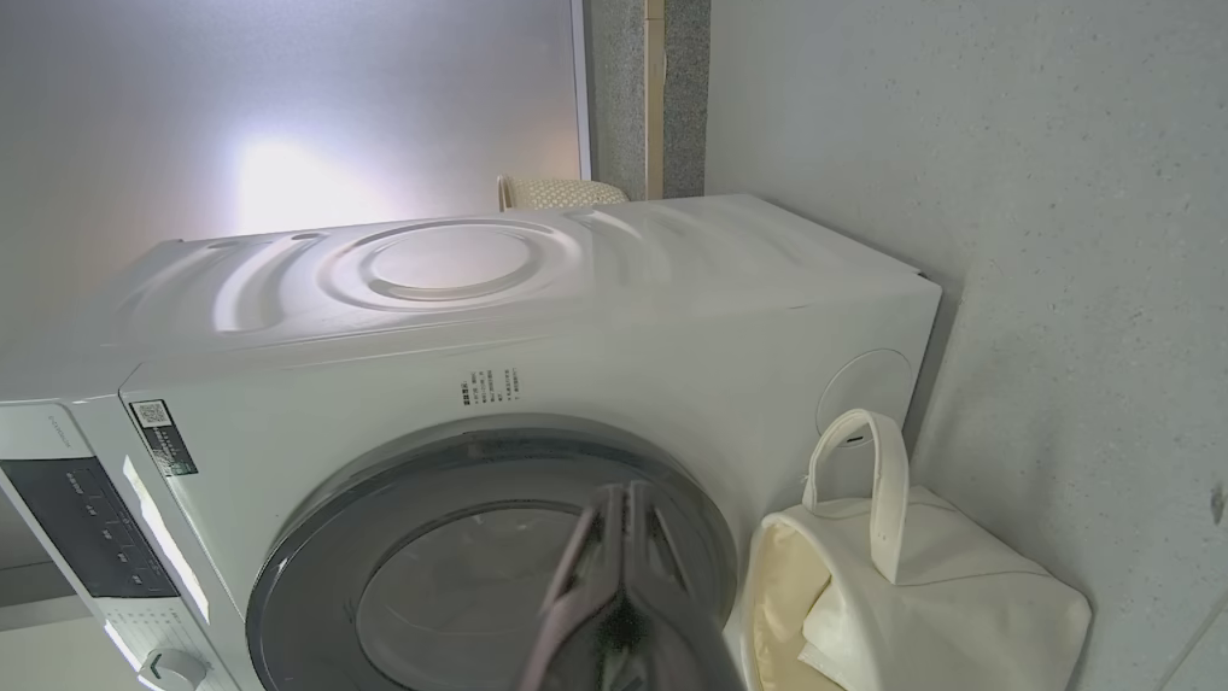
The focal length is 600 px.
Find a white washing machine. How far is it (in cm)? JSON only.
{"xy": [300, 440], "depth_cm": 47.7}
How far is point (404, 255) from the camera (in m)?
0.660
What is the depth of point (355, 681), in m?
0.626
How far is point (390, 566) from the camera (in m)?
0.571
